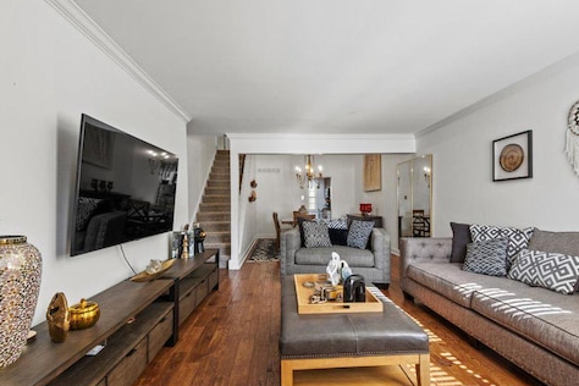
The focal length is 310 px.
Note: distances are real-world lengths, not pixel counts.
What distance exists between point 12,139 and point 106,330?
1019 mm

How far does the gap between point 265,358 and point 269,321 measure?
679 mm

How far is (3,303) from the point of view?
3.71 ft

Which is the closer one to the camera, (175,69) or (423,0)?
(423,0)

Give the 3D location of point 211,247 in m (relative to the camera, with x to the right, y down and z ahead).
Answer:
(-1.33, 0.93, 5.43)

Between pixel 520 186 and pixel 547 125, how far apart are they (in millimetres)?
655

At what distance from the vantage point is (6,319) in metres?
1.15

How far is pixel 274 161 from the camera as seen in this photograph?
30.1 feet

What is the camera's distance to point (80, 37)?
201 centimetres

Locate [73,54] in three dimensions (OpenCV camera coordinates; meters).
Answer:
(-1.33, -0.86, 1.96)

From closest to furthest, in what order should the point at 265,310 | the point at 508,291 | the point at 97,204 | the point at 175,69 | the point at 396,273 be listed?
the point at 97,204
the point at 508,291
the point at 175,69
the point at 265,310
the point at 396,273

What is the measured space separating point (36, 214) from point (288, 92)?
2355 millimetres

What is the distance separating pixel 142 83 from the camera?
9.39 ft

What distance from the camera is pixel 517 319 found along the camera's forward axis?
75.3 inches

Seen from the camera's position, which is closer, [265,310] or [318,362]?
[318,362]

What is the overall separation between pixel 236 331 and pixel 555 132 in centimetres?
342

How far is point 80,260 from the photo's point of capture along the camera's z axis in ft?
6.64

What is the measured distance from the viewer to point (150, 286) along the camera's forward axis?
237cm

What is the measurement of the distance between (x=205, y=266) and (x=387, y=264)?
2.32m

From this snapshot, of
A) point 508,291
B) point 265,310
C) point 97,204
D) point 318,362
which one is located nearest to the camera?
point 318,362

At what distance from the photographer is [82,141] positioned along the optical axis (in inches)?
68.9

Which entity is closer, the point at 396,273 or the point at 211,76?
the point at 211,76

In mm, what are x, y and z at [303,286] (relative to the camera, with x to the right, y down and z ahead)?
(117, 742, 2488)
